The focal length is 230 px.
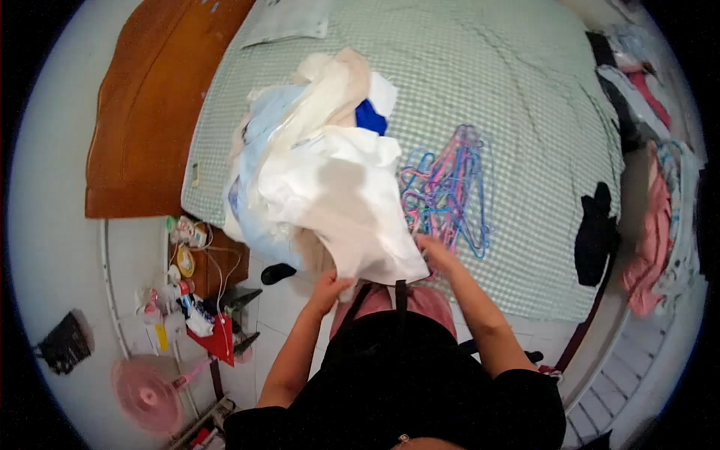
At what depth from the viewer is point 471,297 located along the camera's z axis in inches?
16.11

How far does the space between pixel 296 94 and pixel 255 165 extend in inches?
11.62

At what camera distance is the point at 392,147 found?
71.3cm

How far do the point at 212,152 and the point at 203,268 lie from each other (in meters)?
0.605

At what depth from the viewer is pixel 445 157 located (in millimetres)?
716

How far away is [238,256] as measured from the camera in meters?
1.190

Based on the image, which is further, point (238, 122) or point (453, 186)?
point (238, 122)

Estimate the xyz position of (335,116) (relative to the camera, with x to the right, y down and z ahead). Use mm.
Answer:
(-80, -330, 664)

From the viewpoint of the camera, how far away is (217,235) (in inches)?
39.26

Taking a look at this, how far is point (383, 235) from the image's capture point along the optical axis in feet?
2.556

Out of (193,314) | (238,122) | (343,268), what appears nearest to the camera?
(343,268)

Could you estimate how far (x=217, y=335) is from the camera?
1.019 m

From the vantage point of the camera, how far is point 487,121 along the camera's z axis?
26.69 inches

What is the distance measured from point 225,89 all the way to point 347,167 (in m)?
0.764

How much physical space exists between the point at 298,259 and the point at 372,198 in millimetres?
344

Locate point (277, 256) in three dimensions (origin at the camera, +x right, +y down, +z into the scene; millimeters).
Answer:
(-316, 130, 833)

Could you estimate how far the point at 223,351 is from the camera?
1.024 metres

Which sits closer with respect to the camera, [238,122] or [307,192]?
[307,192]

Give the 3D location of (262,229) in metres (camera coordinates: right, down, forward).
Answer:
(-0.357, 0.024, 0.786)

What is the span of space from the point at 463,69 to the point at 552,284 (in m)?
0.914

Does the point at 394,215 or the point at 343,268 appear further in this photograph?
the point at 394,215

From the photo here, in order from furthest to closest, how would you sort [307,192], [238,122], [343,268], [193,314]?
1. [193,314]
2. [238,122]
3. [307,192]
4. [343,268]

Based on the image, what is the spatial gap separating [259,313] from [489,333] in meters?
1.537
